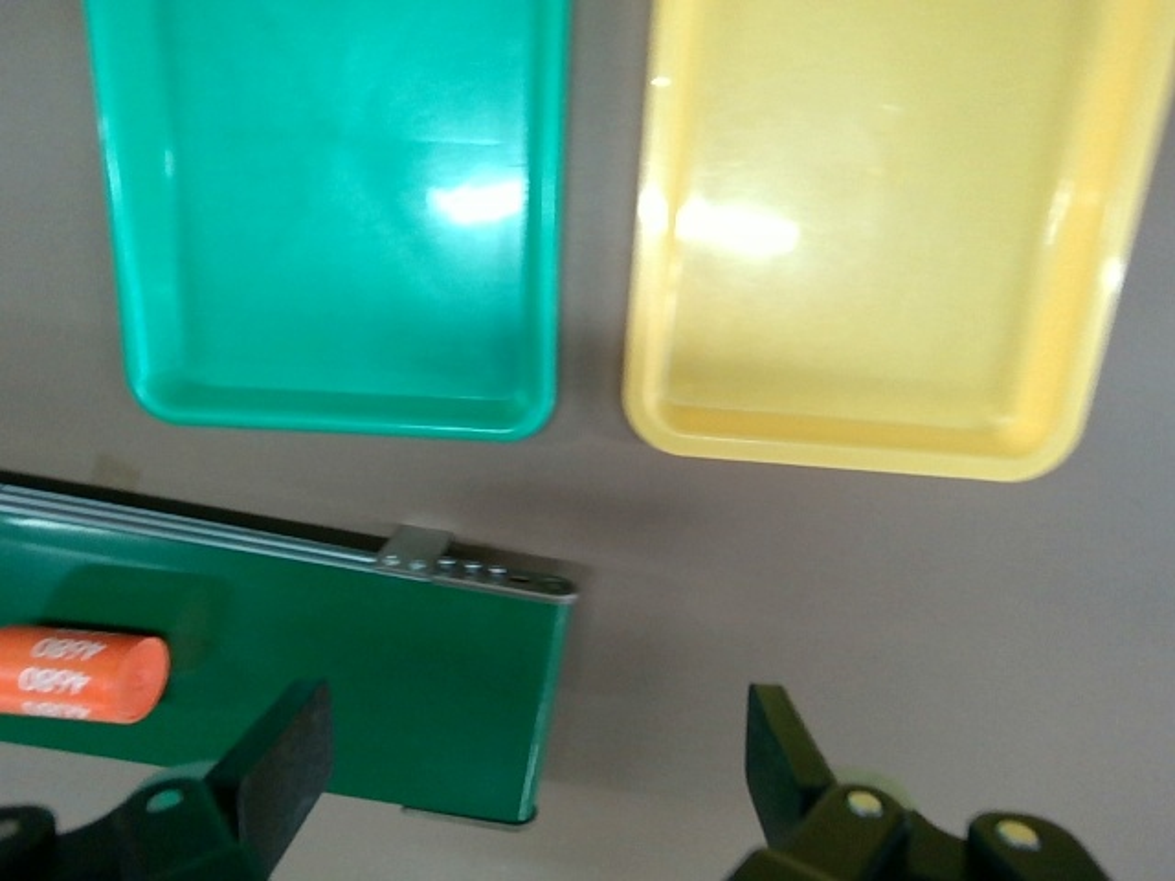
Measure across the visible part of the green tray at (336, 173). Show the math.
Real size ≈ 24.9 cm
Opposite edges: (112, 220), (559, 220)
Size in pixels = 559 - 112 = 447 px
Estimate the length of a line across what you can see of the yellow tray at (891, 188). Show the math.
Real size ≈ 26.6 cm
Opposite edges: (639, 205), (1129, 243)
Size in pixels = √((1129 - 639)² + (243 - 205)²) = 491 px
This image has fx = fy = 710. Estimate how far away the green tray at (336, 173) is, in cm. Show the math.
Depth = focal length · real size / size in pixels = 710 · 24.9 / 447 = 39.6 cm
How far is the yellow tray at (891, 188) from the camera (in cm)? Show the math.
Depth = focal length · real size / size in pixels = 710 · 26.6 / 491 = 38.5 cm
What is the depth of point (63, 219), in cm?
41.6
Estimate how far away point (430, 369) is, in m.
0.433
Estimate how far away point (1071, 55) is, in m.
0.382
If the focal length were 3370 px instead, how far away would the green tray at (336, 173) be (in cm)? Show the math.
Depth = focal length · real size / size in pixels = 3370 · 24.9 / 447 = 187.7 cm
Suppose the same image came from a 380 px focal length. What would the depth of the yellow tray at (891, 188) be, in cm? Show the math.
Depth = focal length · real size / size in pixels = 380 · 26.6 / 491 = 20.6 cm
